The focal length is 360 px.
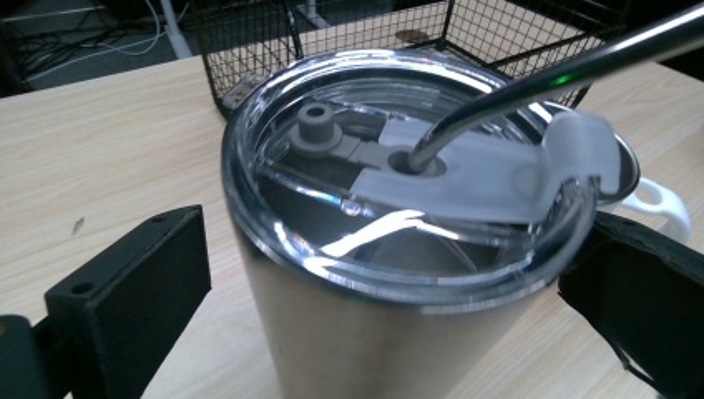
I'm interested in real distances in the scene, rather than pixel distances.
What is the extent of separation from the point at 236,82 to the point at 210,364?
0.304m

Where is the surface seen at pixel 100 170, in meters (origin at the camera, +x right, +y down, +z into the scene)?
(-0.216, -0.025, 0.306)

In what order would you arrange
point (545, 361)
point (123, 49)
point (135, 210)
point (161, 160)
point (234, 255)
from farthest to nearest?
point (123, 49)
point (161, 160)
point (135, 210)
point (234, 255)
point (545, 361)

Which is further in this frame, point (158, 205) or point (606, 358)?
point (158, 205)

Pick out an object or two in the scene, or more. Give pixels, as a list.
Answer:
- metal straw (538, 85)
- tumbler (374, 325)

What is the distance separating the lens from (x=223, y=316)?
22.6 cm

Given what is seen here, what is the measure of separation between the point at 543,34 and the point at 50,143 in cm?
65.4

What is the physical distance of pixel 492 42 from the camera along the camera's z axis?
20.84 inches

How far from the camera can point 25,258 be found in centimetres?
24.6

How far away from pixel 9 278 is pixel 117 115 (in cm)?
18.4

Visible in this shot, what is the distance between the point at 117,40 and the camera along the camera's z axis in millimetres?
1845

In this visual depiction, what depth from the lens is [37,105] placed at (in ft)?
1.189

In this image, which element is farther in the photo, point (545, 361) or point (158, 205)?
point (158, 205)

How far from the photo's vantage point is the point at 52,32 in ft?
6.117

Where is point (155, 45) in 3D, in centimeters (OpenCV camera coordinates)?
(-100.1, -78.3, 181.8)

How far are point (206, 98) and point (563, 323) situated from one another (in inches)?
15.05

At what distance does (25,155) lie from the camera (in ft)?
1.029

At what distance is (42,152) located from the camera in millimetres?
318
